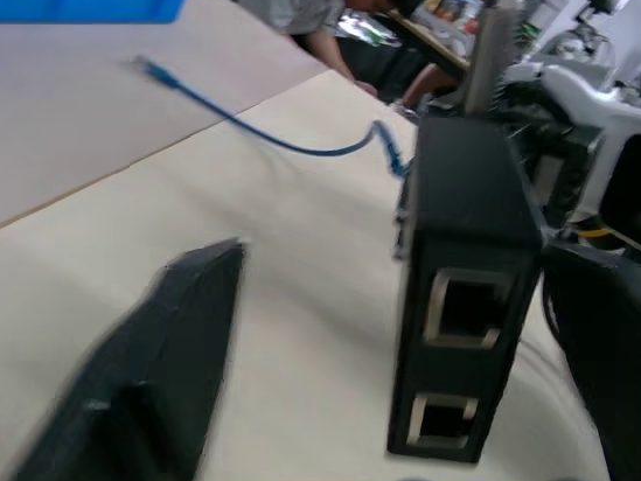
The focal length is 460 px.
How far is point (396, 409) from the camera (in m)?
0.102
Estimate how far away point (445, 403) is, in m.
0.099
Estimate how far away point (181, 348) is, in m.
0.069
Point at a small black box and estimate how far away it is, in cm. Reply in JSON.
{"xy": [465, 218], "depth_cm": 8.8}
